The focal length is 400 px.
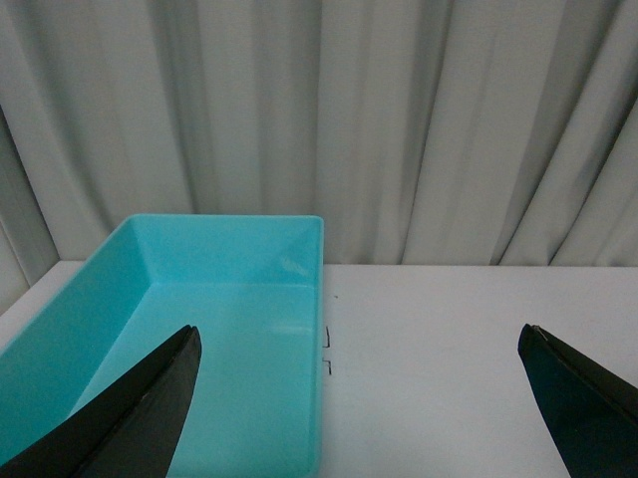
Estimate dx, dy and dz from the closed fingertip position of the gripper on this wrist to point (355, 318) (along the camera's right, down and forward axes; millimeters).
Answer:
(36, 68, 383)

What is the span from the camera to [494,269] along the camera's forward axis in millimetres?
582

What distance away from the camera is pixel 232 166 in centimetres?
49.2

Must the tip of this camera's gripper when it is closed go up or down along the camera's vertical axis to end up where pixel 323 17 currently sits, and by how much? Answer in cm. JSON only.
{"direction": "up", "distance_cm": 24.8}

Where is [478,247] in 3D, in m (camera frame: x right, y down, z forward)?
(0.227, 0.004, 0.563)

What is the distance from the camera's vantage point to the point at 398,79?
430 millimetres

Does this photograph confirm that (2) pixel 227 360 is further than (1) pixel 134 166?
No

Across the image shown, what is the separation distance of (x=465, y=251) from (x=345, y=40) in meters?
0.33

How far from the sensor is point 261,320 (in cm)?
47.4

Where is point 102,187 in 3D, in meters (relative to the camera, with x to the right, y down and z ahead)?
(-0.282, -0.075, 0.515)

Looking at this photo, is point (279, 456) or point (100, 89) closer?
point (279, 456)

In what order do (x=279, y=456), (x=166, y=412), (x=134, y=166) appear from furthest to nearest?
(x=134, y=166) > (x=279, y=456) > (x=166, y=412)

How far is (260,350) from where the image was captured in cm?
43.3

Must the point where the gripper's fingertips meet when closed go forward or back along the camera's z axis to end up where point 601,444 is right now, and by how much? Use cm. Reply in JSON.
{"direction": "back", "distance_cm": 2.6}

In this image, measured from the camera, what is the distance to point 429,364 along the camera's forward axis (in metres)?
0.42

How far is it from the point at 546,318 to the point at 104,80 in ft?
1.95

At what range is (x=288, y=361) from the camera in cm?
41.9

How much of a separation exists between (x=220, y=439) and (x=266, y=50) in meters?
0.38

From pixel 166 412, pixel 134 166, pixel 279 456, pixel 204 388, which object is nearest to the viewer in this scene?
pixel 166 412

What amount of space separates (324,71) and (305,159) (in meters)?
0.11

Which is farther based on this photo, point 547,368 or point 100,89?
point 100,89

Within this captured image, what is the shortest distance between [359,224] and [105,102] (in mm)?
341

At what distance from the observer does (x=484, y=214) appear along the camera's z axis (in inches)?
20.78

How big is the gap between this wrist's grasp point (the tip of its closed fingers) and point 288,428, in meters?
0.29

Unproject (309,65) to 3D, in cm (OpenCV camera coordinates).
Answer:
(-1.0, -19.6, 43.3)

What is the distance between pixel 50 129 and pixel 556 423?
54.7 cm

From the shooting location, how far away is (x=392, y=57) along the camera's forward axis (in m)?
0.42
